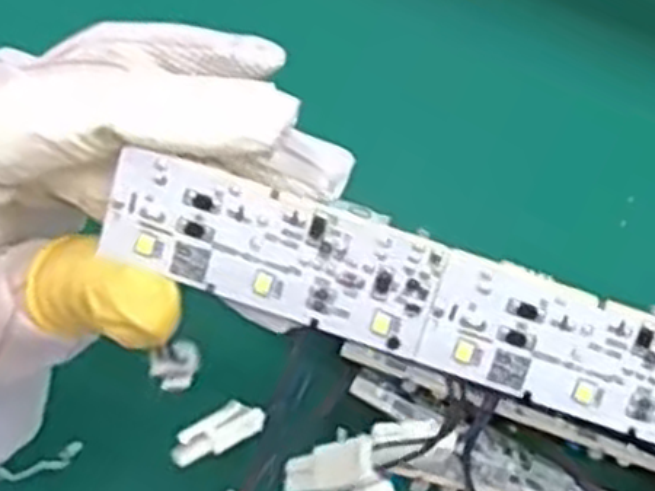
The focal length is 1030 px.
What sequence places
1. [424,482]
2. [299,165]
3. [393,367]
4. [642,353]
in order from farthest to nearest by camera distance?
[393,367] → [424,482] → [299,165] → [642,353]

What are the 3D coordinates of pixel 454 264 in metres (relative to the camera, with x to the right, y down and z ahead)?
(0.024, 0.003, 0.193)

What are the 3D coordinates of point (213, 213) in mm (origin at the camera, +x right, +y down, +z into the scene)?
(-21, -6, 199)

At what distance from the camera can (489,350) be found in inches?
7.76

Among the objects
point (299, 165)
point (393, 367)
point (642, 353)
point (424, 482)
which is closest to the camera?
point (642, 353)

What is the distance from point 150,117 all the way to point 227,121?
0.014 meters

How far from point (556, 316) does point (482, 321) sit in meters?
0.014

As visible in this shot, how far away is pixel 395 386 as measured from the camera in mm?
340

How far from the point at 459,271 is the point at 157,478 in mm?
207

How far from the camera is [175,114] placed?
0.193 meters

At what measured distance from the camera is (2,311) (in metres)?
0.216

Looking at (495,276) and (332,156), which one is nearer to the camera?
(495,276)

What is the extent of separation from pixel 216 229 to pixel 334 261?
23 millimetres

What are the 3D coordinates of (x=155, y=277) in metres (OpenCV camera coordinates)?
(-0.032, 0.006, 0.202)

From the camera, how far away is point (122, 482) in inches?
14.54

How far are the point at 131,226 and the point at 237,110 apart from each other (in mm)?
31

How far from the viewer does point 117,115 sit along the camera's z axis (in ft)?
0.636

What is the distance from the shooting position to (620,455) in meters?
0.330

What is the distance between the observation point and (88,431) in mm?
369

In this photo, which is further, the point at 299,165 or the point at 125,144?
the point at 299,165

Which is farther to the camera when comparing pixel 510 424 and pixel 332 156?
pixel 510 424

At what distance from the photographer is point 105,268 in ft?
0.666

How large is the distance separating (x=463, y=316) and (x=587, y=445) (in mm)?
153
